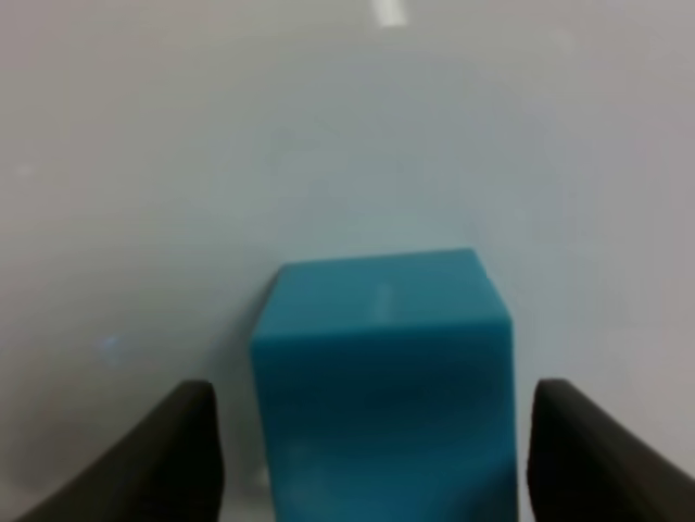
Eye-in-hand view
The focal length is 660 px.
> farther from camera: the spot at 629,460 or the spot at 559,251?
The spot at 559,251.
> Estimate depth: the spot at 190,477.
101 mm.
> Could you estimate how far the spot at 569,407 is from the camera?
104 mm.
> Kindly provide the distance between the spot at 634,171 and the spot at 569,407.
58 mm.
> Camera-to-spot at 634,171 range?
137 mm.
